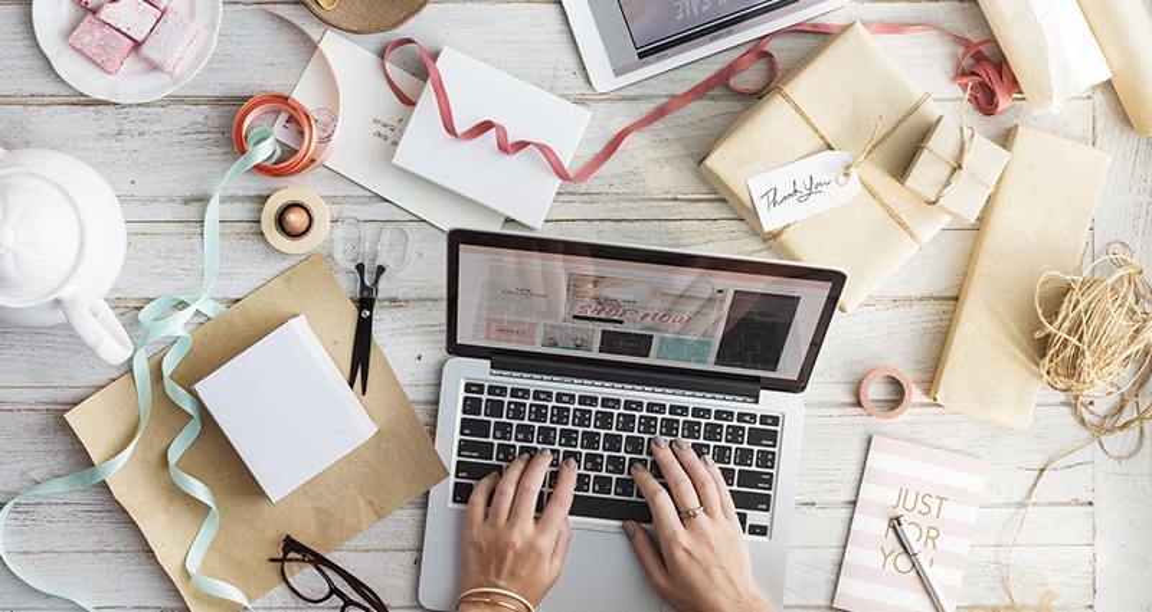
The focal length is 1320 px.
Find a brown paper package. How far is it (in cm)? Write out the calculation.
Position in the image: (1013, 275)
Edge pixels: (972, 414), (1062, 137)
Apparent size = sqrt((1062 - 972)^2 + (414 - 137)^2) = 291 px
Physical size: about 25.1 cm
Distance from the camera = focal length * physical size / apparent size = 1320 * 25.1 / 291 = 113.9 cm
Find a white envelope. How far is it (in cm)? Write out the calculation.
Position in the image: (376, 133)
Edge pixels: (313, 55), (471, 228)
Apparent size = sqrt((471 - 313)^2 + (228 - 55)^2) = 234 px
Physical size: about 20.3 cm
Distance from the camera = focal length * physical size / apparent size = 1320 * 20.3 / 234 = 114.5 cm
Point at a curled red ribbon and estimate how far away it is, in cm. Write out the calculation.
Position in the image: (979, 84)
Edge pixels: (401, 101), (1005, 62)
Apparent size = sqrt((1005 - 401)^2 + (101 - 62)^2) = 605 px
Physical size: about 52.2 cm
Distance from the camera = focal length * physical size / apparent size = 1320 * 52.2 / 605 = 113.9 cm
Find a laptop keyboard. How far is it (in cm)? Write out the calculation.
Position in the image: (614, 444)
Edge pixels: (461, 426), (775, 464)
Apparent size = sqrt((775 - 461)^2 + (464 - 426)^2) = 316 px
Physical size: about 27.0 cm
Distance from the camera = focal length * physical size / apparent size = 1320 * 27.0 / 316 = 112.8 cm
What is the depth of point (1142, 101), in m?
1.13
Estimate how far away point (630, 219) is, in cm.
115.3
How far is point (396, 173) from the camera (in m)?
1.14
